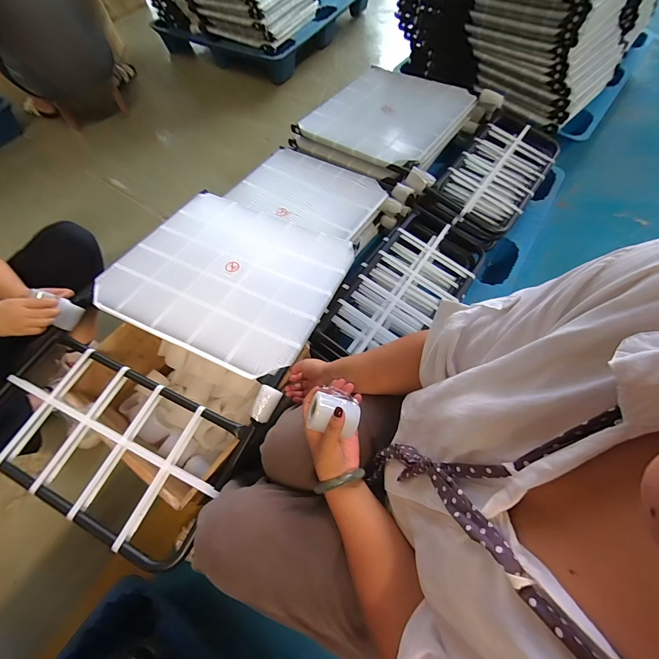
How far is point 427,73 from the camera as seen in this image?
1.560 metres

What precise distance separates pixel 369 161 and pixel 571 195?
104.4 cm

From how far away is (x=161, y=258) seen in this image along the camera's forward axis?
2.701 ft

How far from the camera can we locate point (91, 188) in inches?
59.70

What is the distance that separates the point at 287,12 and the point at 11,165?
5.582 ft

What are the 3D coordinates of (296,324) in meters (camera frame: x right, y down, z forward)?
(-0.076, -0.011, 0.731)

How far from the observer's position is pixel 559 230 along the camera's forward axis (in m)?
1.337

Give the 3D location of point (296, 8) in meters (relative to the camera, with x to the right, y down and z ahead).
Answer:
(-0.188, -1.841, 1.818)

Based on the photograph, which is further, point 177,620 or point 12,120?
point 12,120

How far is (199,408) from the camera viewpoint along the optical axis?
0.640 m

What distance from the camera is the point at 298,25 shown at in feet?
6.102

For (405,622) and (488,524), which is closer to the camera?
(488,524)

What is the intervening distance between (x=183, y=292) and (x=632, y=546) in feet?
2.667

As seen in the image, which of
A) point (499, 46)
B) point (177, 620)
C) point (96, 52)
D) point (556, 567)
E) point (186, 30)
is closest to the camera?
point (556, 567)

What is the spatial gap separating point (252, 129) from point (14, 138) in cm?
123.6

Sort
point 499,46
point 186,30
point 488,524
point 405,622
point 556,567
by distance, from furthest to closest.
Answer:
point 186,30
point 499,46
point 405,622
point 488,524
point 556,567

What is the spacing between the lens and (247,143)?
165.5 cm

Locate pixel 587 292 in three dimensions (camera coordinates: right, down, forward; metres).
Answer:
(0.197, -0.028, 0.242)

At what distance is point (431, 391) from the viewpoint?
38.2 cm

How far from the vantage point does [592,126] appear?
53.98 inches

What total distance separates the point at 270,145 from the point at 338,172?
2.869 ft

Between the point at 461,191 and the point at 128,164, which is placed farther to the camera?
the point at 128,164

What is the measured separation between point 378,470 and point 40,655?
2.819 feet
